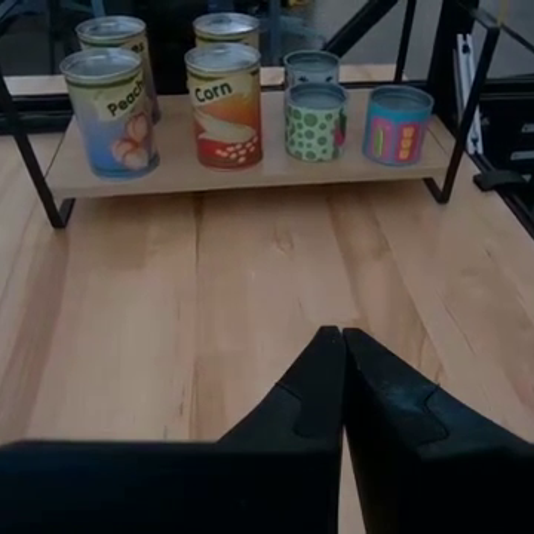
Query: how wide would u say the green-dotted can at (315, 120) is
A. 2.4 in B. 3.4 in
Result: A
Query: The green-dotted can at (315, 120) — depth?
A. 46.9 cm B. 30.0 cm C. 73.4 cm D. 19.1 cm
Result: A
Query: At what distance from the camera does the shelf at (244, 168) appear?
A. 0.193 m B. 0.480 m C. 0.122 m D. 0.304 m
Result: B
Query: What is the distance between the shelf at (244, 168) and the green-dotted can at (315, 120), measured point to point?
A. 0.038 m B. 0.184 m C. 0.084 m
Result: C
